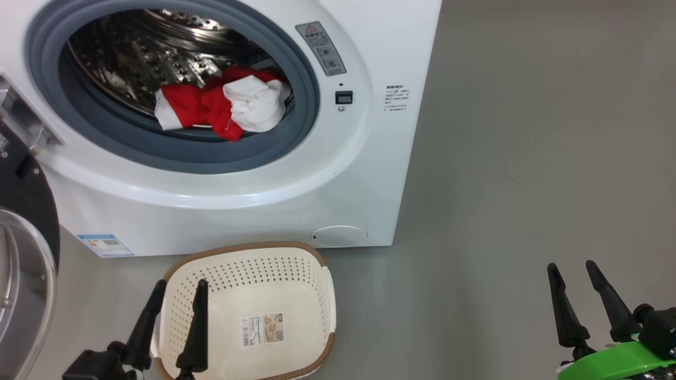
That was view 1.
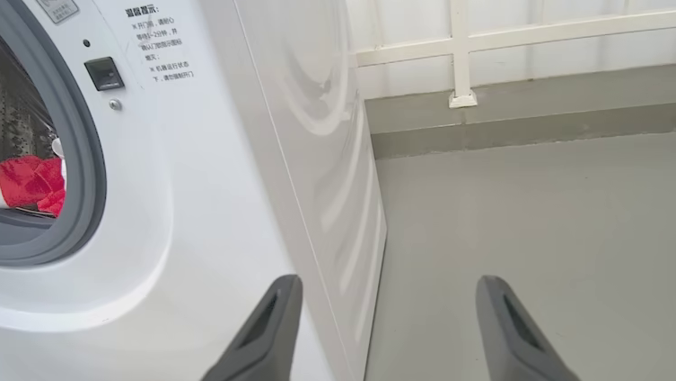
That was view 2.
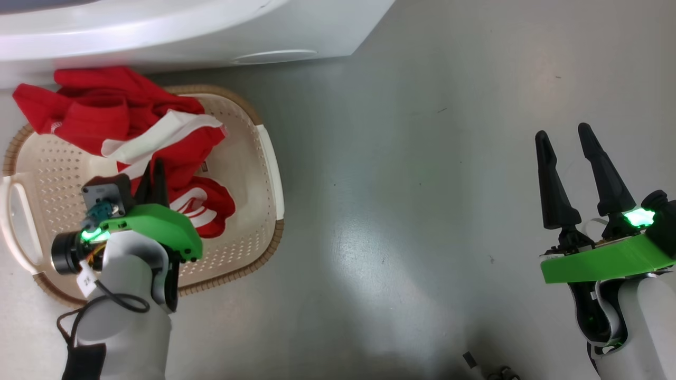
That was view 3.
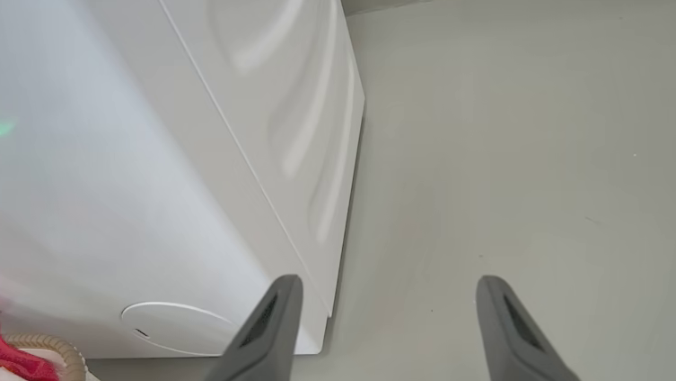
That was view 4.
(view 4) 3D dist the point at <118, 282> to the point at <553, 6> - 0.737 m
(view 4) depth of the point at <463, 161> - 0.530 m
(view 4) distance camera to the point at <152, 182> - 0.241 m
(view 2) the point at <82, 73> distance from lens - 0.324 m
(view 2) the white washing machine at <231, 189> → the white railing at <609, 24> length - 0.990 m
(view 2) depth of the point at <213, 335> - 0.434 m
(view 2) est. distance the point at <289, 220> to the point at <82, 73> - 0.181 m
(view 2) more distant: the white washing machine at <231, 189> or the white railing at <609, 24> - the white railing
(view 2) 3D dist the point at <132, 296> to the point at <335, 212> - 0.219 m
